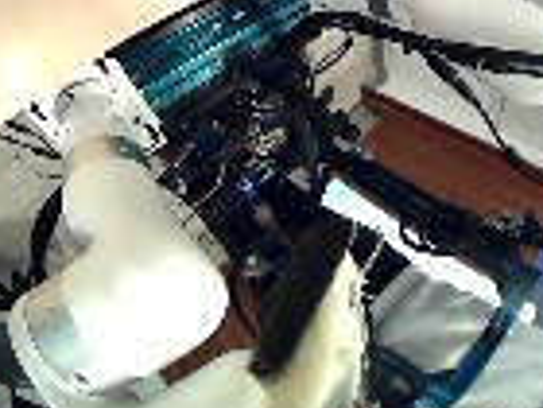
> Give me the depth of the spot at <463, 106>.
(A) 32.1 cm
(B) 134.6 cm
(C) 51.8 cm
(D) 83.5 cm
B
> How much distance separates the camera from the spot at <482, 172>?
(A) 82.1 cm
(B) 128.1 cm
B
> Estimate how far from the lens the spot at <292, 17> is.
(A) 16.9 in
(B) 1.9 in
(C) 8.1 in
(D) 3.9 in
A
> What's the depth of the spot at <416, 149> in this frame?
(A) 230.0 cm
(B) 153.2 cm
B
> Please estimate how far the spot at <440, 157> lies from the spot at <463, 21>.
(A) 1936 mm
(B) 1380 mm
B
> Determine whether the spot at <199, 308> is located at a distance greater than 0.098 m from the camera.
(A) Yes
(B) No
A
